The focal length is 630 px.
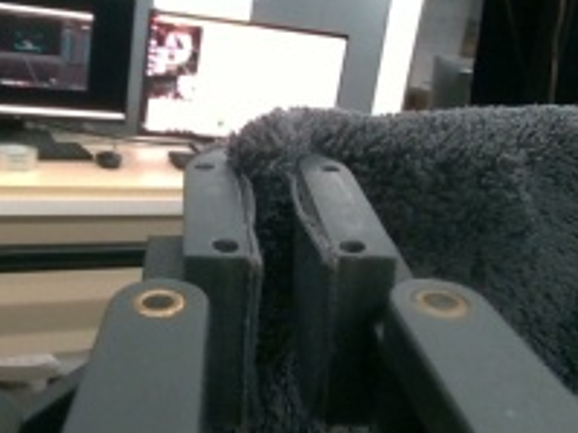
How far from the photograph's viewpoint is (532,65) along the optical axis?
150.8 centimetres

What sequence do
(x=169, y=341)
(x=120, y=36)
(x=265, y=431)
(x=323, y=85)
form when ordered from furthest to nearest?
1. (x=323, y=85)
2. (x=120, y=36)
3. (x=265, y=431)
4. (x=169, y=341)

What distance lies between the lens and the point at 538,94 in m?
1.513

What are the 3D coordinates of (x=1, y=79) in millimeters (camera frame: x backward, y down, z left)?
(-1539, -355, 751)

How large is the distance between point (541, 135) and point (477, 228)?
2.7 cm

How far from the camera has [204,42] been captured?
1741mm

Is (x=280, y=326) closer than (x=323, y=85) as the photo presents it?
Yes

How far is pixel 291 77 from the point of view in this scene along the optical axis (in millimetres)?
1892

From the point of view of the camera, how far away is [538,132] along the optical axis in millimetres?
147

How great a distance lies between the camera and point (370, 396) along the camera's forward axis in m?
0.083

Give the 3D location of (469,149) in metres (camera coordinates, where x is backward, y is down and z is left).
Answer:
(-0.133, -0.014, -0.036)

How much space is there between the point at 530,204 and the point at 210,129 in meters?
1.737

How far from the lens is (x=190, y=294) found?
0.246 ft

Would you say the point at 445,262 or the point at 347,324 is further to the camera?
the point at 445,262

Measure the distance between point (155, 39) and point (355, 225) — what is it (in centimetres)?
171.0

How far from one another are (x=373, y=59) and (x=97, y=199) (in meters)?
4.397

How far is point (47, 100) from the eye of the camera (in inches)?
63.68

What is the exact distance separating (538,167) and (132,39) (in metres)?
1.695

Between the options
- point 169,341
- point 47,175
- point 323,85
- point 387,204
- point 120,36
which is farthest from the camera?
point 323,85

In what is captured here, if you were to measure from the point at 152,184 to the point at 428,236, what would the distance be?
1.370 metres

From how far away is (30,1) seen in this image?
1522 mm

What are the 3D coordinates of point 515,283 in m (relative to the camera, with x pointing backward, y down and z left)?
(-0.149, 0.014, -0.049)

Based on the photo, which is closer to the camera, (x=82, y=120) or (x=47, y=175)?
(x=47, y=175)
